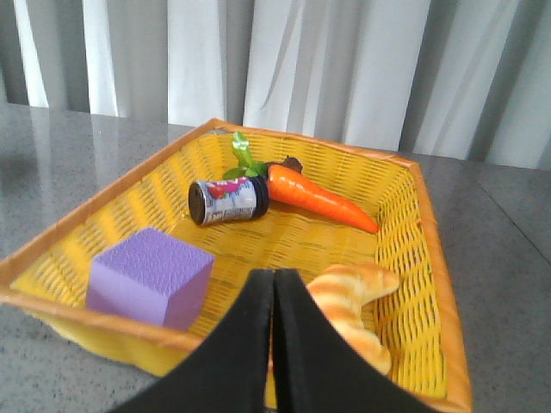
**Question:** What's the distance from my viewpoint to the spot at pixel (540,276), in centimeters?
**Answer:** About 46.7 cm.

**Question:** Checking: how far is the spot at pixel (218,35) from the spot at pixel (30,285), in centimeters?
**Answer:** About 49.3 cm.

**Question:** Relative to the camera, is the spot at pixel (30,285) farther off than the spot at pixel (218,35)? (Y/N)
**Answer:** N.

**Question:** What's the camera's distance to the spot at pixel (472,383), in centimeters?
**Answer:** About 33.3 cm.

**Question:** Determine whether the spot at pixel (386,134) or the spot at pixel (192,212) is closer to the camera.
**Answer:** The spot at pixel (192,212).

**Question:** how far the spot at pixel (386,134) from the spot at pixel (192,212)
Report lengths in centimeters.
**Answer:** About 41.6 cm.

